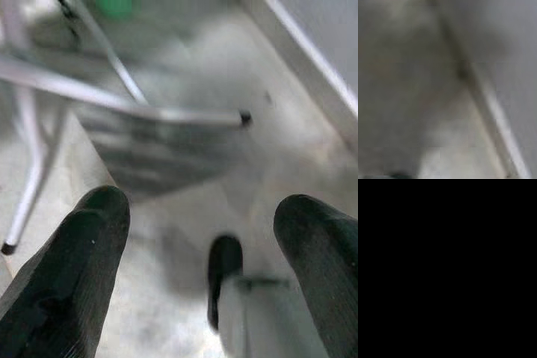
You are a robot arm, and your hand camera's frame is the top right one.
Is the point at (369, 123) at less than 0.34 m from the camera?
Nope.

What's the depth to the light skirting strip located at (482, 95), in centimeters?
60.4

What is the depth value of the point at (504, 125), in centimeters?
58.5

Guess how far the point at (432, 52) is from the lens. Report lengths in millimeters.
611

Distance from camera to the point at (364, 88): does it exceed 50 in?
Nope.

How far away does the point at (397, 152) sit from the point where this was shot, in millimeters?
597

